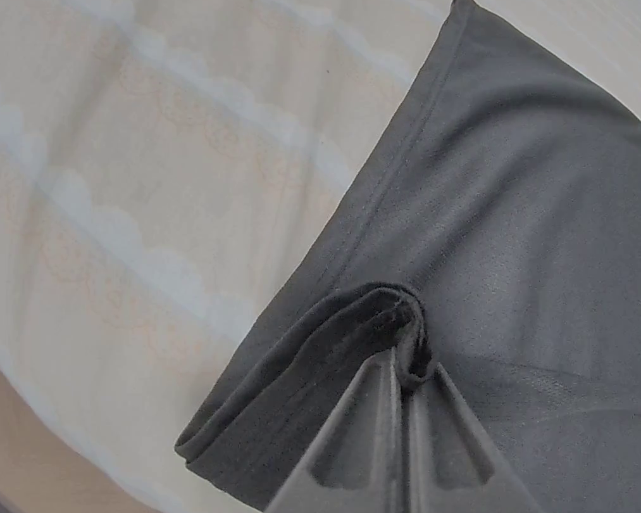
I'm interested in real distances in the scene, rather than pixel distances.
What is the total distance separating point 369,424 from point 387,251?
0.073m

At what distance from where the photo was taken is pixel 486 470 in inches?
2.02

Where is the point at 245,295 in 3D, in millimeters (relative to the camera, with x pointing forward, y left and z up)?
(120, 27, -14)

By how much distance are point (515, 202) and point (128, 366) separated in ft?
0.581

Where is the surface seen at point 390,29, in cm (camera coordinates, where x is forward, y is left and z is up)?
(16.9, -3.8, 13.9)

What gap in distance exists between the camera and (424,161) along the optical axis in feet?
0.468

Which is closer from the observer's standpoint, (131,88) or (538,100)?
(131,88)

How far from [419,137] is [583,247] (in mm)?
112

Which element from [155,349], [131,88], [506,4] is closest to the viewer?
[155,349]

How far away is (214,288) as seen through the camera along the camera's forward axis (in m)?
0.119

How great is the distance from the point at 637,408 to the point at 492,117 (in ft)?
0.625

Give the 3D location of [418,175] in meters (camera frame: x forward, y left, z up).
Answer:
(0.140, -0.044, 0.036)

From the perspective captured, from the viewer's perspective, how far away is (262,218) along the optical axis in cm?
12.8

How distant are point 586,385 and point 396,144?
0.499ft

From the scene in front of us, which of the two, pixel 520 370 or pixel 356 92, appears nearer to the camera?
pixel 520 370

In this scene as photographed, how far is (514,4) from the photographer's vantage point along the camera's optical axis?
20.9 cm

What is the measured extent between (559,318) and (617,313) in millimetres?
50

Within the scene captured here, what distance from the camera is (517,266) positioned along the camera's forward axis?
0.134m

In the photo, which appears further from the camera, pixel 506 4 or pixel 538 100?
pixel 506 4

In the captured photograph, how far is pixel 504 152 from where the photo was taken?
0.151 metres

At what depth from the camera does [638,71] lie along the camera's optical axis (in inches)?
9.18

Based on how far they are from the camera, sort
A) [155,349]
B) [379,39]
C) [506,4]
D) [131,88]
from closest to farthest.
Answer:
[155,349]
[131,88]
[379,39]
[506,4]

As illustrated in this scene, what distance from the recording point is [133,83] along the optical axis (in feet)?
0.432
